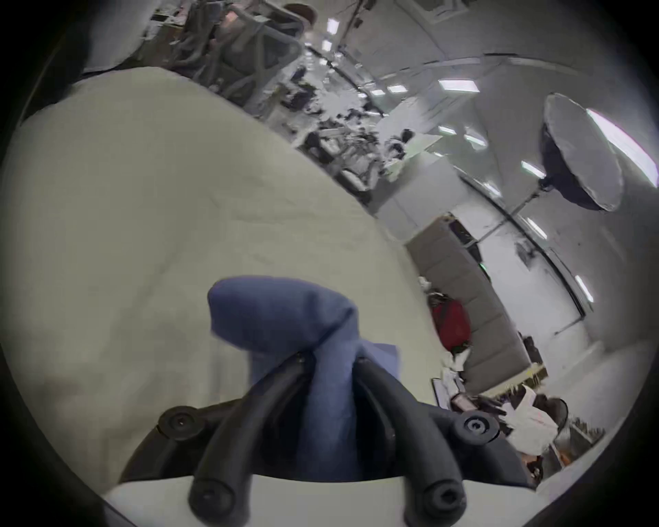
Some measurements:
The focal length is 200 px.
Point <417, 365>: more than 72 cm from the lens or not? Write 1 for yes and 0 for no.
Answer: 0
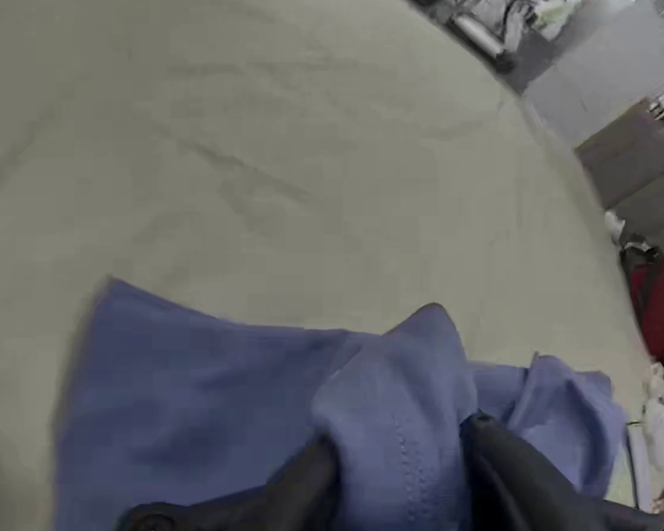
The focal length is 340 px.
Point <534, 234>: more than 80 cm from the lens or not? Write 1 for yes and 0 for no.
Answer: 0
